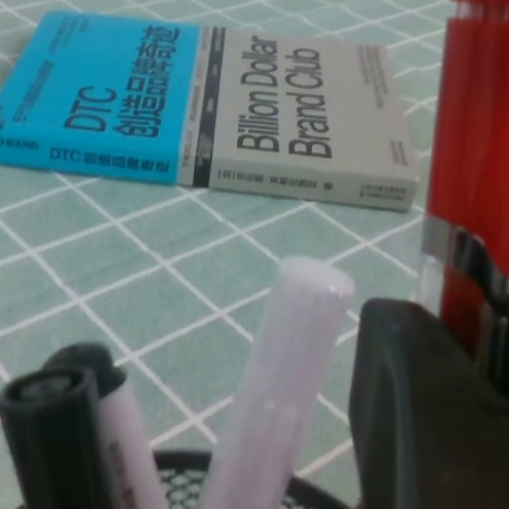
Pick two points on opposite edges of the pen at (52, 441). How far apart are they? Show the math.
Physical size ≈ 1.7 cm
Edge pixels: (8, 446), (98, 436)
Apparent size = √((98 − 8)² + (446 − 436)²) = 91 px
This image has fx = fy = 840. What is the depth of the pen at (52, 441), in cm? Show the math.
Depth = focal length × physical size ÷ apparent size = 840 × 1.7 ÷ 91 = 15.7 cm
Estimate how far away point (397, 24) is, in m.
0.676
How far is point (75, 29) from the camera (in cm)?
56.7
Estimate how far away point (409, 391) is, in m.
0.085
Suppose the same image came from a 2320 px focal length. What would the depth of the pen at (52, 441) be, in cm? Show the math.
Depth = focal length × physical size ÷ apparent size = 2320 × 1.7 ÷ 91 = 43.3 cm
